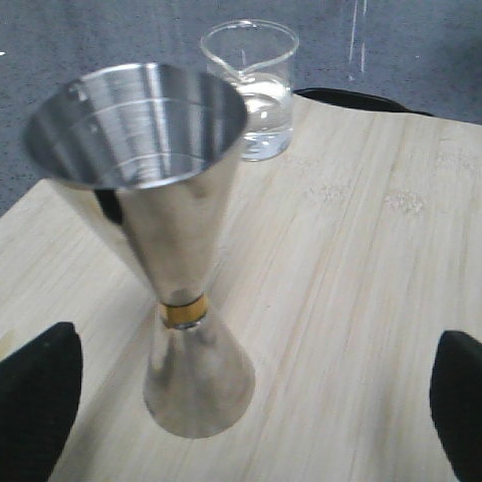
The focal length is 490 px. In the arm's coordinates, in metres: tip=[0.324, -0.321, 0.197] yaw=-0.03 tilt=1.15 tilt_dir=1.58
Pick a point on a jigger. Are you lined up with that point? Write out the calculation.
Jigger: pixel (156, 242)
Where the gripper would land if lowered vertically: (269, 466)
Gap right in the picture ≈ -0.021 m
Gap up in the picture ≈ 0.013 m
Picture right, in the arm's axes = (cos(yaw), sin(yaw)) = (cos(-0.03), sin(-0.03)) = (1.000, -0.030)
Picture up, in the arm's axes = (-sin(yaw), cos(yaw)) = (0.030, 1.000)
Move = gap right * picture right + gap up * picture up = -0.021 * (1.000, -0.030) + 0.013 * (0.030, 1.000) = (-0.021, 0.014) m
Goal = tip + move = (0.324, -0.321) + (-0.021, 0.014) = (0.303, -0.307) m
Length of the move = sqrt((-0.021)^2 + 0.014^2) = 0.025 m
Lined up (within 0.02 m)? 0.025 >= 0.02, so no
